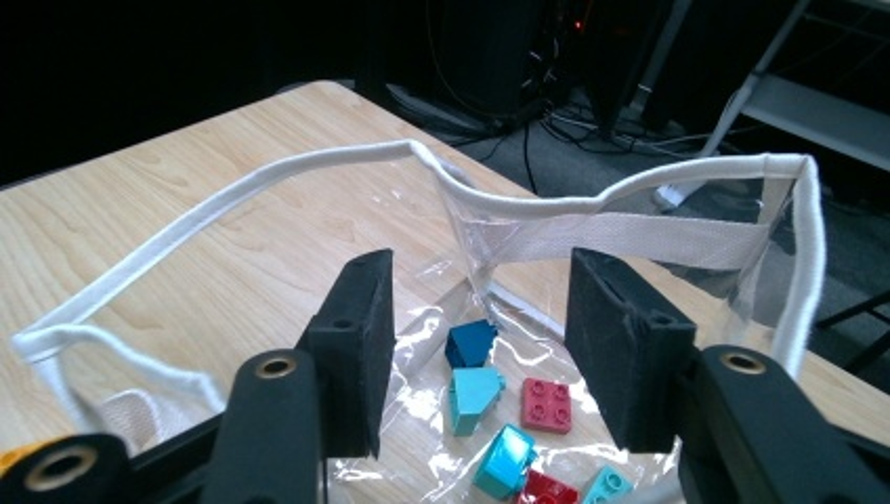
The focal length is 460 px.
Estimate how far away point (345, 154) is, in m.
0.213
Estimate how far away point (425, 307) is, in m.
0.363
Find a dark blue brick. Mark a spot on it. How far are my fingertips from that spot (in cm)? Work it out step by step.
Where the fingertips would meet: at (480, 278), depth ≈ 11.2 cm
Dark blue brick: at (471, 341), depth ≈ 30.8 cm
Forward = object depth - fingertip depth = 30.8 - 11.2 = 19.6 cm
Right of the fingertips ≈ 0.9 cm
Down from the fingertips ≈ 5.3 cm
Straight-line distance = sqrt(forward^2 + right^2 + down^2) = sqrt(19.6^2 + 0.9^2 + 5.3^2) = 20.3 cm
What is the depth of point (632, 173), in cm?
172.5
